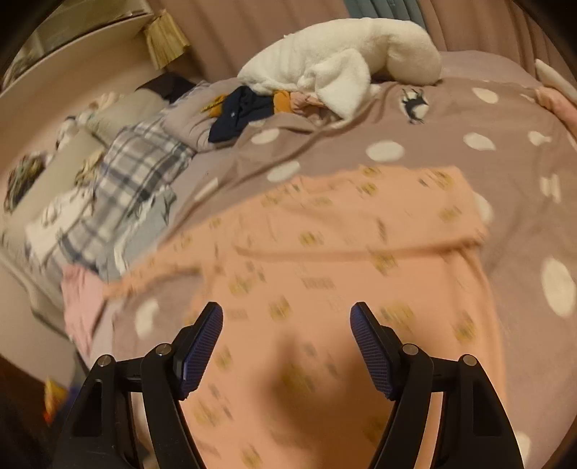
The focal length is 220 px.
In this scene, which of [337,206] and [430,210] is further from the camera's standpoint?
[337,206]

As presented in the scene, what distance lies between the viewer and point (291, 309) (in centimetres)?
22.0

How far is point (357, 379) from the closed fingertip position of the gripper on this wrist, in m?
0.093

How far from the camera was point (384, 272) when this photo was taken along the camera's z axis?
0.668 ft

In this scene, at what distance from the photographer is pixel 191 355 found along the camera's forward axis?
7.3 cm

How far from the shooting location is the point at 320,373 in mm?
167

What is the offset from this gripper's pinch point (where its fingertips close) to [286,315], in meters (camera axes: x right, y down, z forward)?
(-0.003, 0.032, 0.088)

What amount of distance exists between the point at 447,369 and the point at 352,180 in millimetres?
294

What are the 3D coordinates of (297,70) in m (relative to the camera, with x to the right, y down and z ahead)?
(0.023, -0.436, 0.420)

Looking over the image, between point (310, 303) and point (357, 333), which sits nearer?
point (357, 333)

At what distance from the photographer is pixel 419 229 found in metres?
0.212

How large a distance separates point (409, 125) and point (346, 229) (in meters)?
0.308

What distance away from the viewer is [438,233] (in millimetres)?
192

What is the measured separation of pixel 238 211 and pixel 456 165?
372mm

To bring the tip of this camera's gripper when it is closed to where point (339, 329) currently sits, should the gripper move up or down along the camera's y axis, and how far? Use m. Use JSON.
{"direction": "down", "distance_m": 0.037}

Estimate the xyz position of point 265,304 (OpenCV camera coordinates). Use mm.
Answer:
(-24, 62, 235)

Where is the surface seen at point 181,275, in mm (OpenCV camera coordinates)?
(-172, 46, 331)

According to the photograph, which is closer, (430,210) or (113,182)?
(430,210)

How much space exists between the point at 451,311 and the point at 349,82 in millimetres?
464

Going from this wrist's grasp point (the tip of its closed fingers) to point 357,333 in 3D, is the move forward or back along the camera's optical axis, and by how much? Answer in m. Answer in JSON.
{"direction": "back", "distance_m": 0.026}

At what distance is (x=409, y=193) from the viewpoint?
25.1cm

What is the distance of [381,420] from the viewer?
121mm

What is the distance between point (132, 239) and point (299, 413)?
1.880 ft

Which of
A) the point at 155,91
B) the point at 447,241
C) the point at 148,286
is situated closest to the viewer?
the point at 447,241

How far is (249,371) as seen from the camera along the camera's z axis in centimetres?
19.1

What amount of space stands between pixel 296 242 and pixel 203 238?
0.180 m

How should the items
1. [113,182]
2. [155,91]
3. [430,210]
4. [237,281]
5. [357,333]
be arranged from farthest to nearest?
[155,91] > [113,182] > [237,281] > [430,210] > [357,333]
